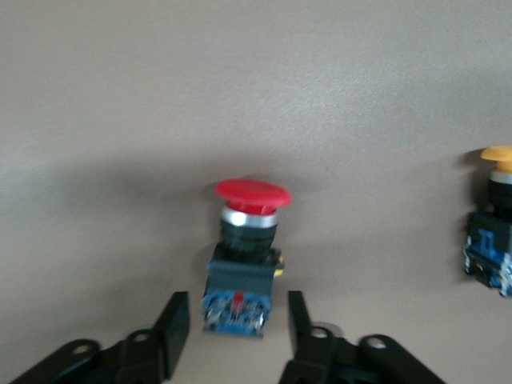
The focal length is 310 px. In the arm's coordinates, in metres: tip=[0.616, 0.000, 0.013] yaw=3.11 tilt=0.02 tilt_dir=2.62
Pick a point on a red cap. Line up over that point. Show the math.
Red cap: at (250, 196)
Where the gripper would land: (237, 305)
Gap right in the picture ≈ 0.007 m
Gap up in the picture ≈ 0.060 m
Picture right, in the arm's axes = (cos(yaw), sin(yaw)) = (cos(3.11), sin(3.11)) = (-1.000, 0.032)
Picture up, in the arm's axes = (-sin(yaw), cos(yaw)) = (-0.032, -1.000)
Move = gap right · picture right + gap up · picture up = 0.007 · (-1.000, 0.032) + 0.060 · (-0.032, -1.000) = (-0.009, -0.060) m
Goal = tip + move = (0.616, 0.000) + (-0.009, -0.060) = (0.607, -0.060) m
Length of the move = √((-0.009)² + (-0.060)²) = 0.061 m
Lined up already (within 0.02 m)? 0.061 ≥ 0.02, so no
